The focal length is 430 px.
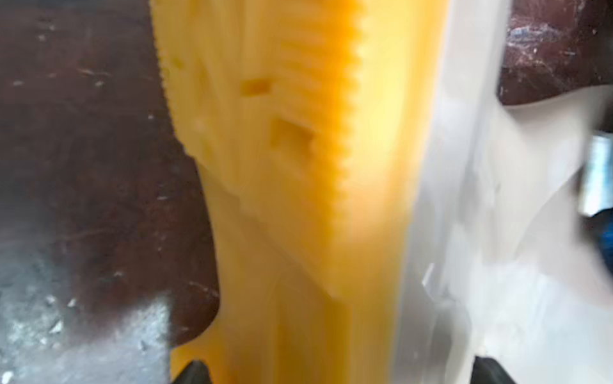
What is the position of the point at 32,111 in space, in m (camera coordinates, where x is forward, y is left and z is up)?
(0.106, 0.064, 0.019)

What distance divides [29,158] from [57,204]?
0.013m

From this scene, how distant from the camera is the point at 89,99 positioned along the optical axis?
0.357 feet

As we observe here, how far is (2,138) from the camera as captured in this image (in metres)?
0.105

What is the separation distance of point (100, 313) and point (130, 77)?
0.060m

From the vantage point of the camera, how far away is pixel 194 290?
0.132 metres

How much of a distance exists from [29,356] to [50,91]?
64mm

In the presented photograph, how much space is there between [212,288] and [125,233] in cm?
2.9

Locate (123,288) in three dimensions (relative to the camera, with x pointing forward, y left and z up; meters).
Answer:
(0.125, 0.049, -0.023)

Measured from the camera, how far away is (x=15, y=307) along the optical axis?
0.117 metres

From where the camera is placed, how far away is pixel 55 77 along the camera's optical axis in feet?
0.345

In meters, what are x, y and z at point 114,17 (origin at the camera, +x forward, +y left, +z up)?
(0.105, 0.047, 0.040)

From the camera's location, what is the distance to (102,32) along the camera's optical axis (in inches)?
4.16

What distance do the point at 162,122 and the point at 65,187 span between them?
2.7 cm

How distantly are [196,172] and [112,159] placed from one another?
0.070 ft

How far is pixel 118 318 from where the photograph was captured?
127 millimetres

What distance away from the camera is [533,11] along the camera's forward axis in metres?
0.150

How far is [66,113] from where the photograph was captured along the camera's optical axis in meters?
0.108
